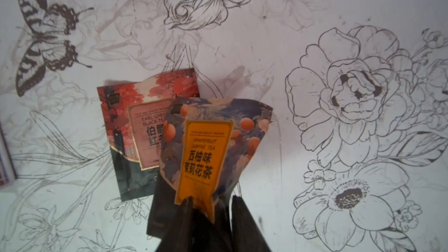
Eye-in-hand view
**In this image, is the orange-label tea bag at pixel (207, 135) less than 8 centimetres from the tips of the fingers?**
Yes.

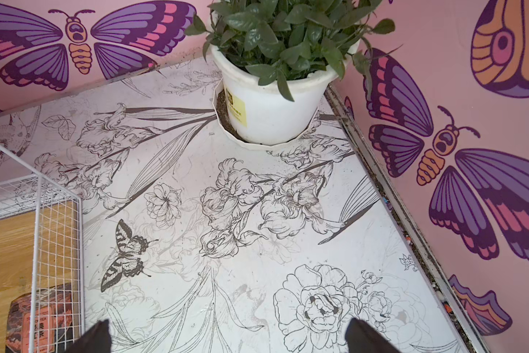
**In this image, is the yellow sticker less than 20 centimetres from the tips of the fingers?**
No.

